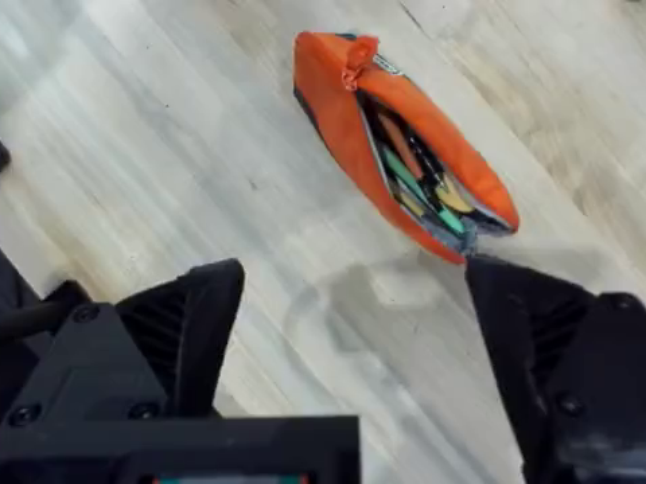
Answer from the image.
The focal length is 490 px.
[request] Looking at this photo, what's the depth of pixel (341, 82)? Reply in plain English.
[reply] Maybe 357 mm.
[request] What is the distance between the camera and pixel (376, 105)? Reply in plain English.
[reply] It's 357 mm away.
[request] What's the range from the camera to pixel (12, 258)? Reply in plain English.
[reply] That's 511 mm.
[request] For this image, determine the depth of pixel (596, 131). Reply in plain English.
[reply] Pixel (596, 131) sits about 416 mm away.
